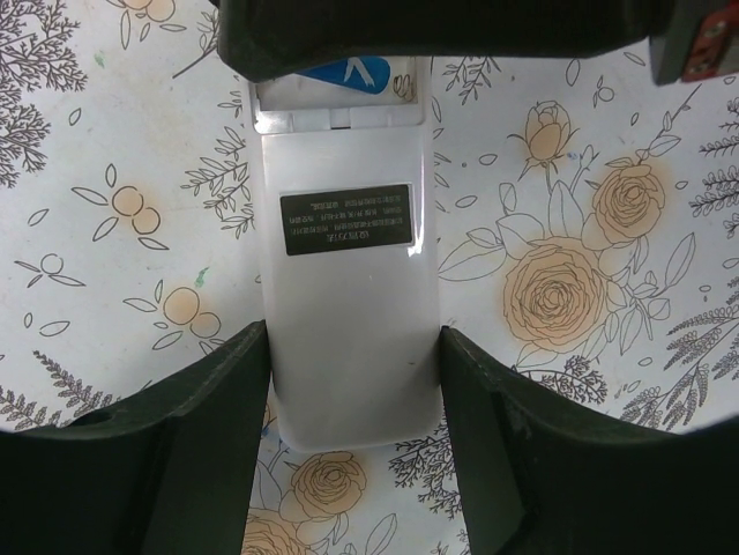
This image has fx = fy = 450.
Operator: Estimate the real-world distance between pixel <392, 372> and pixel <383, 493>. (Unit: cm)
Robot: 5.7 cm
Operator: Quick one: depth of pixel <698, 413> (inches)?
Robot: 6.9 in
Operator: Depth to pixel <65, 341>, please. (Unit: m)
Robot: 0.146 m
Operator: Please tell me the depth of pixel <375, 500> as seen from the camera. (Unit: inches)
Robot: 6.6 in
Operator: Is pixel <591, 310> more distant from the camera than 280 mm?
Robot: No
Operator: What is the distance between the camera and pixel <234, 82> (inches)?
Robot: 5.4 in
